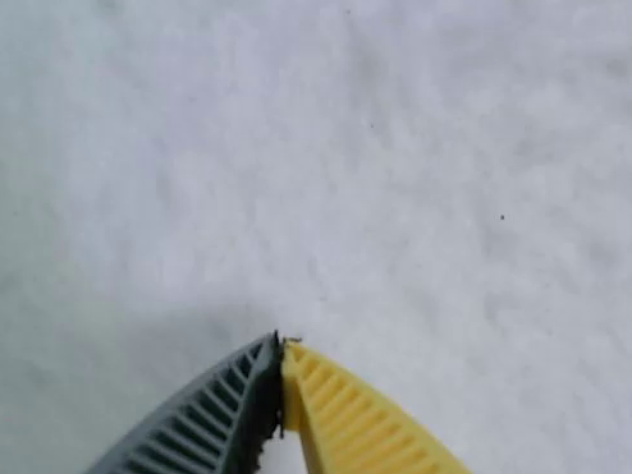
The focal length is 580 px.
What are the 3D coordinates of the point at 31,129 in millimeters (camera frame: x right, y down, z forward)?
(-68, -26, 140)

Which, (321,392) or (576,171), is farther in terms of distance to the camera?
(576,171)

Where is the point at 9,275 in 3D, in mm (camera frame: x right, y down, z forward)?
(-72, 9, 136)

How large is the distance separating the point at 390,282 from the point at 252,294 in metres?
0.032

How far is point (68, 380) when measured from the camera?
133mm

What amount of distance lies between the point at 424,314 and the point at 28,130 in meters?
0.103

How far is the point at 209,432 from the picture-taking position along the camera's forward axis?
0.322 feet

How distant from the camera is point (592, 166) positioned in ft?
0.448

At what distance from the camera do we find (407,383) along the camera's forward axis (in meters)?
0.132

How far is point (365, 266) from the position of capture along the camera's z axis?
0.135 m

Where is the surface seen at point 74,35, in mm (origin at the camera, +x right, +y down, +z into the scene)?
(-58, -49, 142)

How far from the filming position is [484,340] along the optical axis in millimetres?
133

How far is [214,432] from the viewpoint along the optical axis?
3.87 inches

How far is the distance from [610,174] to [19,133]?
139 mm

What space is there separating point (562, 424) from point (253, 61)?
110mm

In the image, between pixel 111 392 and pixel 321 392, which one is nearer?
pixel 321 392

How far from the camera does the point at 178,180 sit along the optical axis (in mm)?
137

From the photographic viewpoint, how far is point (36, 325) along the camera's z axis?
0.134 m

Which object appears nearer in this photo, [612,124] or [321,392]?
[321,392]

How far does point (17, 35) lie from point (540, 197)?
131 millimetres

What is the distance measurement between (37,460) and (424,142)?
11.5 centimetres
